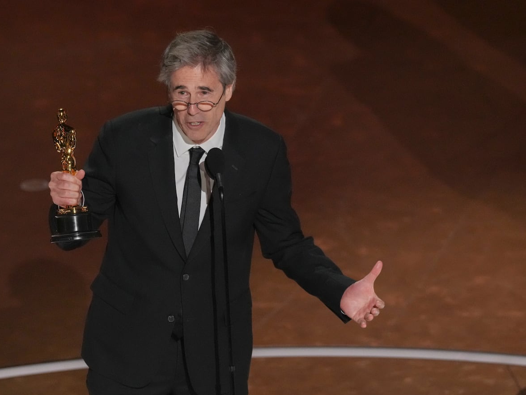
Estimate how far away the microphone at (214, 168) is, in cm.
2794.5
